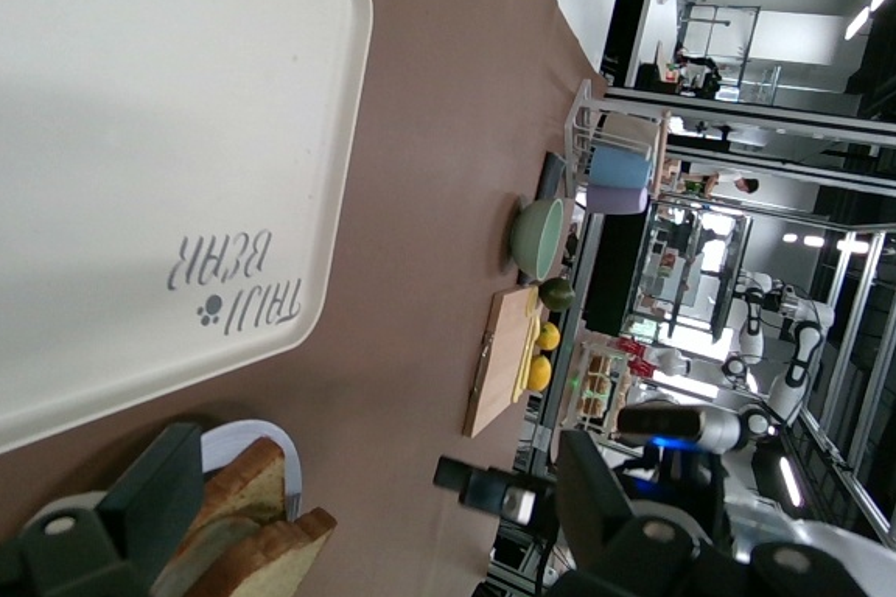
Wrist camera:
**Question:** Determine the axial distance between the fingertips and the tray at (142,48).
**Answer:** 13 cm

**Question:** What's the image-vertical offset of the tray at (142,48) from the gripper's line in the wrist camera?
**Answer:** up by 14 cm

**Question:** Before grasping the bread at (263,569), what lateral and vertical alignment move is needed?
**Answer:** left by 7 cm, then down by 13 cm

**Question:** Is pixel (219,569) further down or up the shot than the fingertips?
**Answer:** down

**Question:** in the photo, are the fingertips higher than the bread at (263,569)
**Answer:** yes

